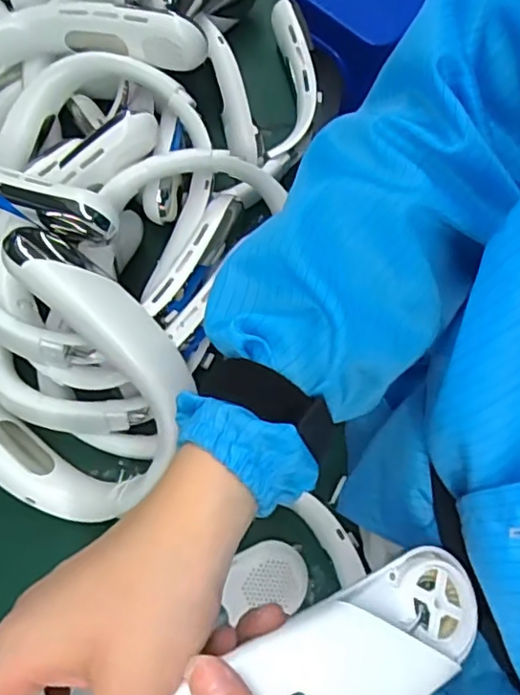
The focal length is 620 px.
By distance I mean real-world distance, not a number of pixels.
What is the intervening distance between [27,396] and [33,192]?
15.8cm

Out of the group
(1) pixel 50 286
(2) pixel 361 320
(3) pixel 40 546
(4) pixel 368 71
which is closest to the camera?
(2) pixel 361 320

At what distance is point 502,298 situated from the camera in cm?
23.0

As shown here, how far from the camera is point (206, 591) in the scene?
0.235m

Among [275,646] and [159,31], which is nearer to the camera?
[275,646]

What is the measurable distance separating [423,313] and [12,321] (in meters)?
0.315

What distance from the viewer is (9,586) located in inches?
20.87

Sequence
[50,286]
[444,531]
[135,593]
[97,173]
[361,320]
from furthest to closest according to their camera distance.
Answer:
[97,173] → [50,286] → [444,531] → [361,320] → [135,593]

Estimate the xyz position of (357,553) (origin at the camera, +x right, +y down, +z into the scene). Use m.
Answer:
(0.073, 0.153, 0.481)

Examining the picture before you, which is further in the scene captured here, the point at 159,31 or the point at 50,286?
the point at 159,31

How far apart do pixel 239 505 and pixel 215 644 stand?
0.060 meters

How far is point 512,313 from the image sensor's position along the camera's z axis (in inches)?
9.04

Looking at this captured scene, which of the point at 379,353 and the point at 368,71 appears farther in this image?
the point at 368,71

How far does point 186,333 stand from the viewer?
46.4 centimetres

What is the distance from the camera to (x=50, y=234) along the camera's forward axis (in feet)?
1.487

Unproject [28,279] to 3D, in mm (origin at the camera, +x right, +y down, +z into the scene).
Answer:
(-157, -47, 419)

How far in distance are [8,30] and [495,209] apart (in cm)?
45.1

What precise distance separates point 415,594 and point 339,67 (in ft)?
3.632

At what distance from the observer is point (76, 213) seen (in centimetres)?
43.1

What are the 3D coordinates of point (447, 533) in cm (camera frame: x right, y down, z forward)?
(10.3, 10.1, 34.8)

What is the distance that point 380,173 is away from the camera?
0.873ft

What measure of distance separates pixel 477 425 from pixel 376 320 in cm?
6.0

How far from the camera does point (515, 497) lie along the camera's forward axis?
25.0cm
